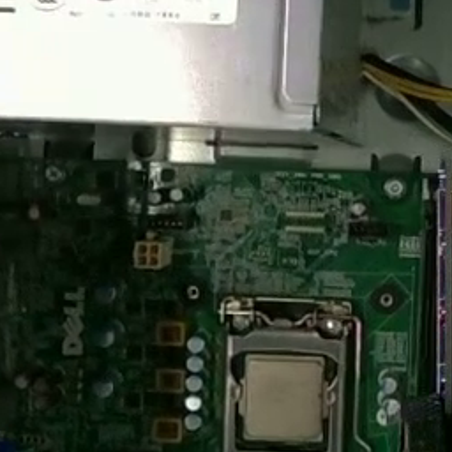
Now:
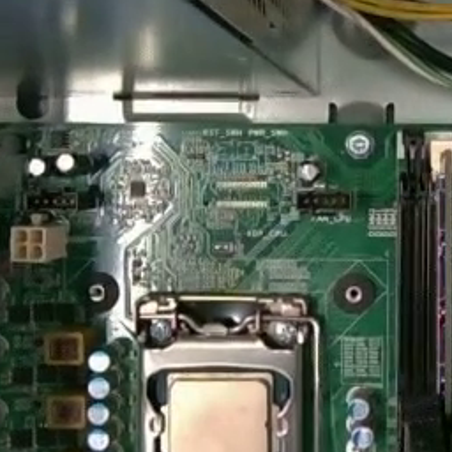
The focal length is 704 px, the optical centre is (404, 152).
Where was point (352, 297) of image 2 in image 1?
[385, 302]
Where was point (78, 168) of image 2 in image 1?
[183, 198]
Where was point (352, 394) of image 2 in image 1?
[383, 375]
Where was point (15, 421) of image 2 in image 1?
[127, 386]
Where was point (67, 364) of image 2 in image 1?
[171, 345]
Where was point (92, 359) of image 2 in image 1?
[190, 342]
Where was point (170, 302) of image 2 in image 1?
[249, 302]
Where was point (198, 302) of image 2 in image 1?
[270, 302]
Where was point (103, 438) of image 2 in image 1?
[196, 401]
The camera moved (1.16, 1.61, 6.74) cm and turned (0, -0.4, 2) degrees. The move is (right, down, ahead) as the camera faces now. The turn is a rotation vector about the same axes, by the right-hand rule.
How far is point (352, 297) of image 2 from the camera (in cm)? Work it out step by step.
Match in image 1: (385, 302)
Lens distortion: small
Without the rotation = (385, 302) rotated by (0, 0.4, -2) degrees = (395, 302)
Disparity in x = 395 - 352 = 43 px
Pixels from centre = 395 - 404 = -9 px
Depth = (focal length · move right - pixels from centre · move ahead) / disparity = (704 · 1.16 - (-9) · 6.74) / 43 = (816.64 - (-60.66)) / 43 = 877.3 / 43 = 20.4 cm
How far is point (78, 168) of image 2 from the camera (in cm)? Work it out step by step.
Match in image 1: (183, 198)
Lens distortion: small
Without the rotation = (183, 198) rotated by (0, 0.4, -2) degrees = (190, 205)
Disparity in x = 190 - 78 = 112 px
Pixels from centre = 190 - 404 = -214 px
Depth = (focal length · move right - pixels from centre · move ahead) / disparity = (704 · 1.16 - (-214) · 6.74) / 112 = (816.64 - (-1442.36)) / 112 = 2259 / 112 = 20.2 cm
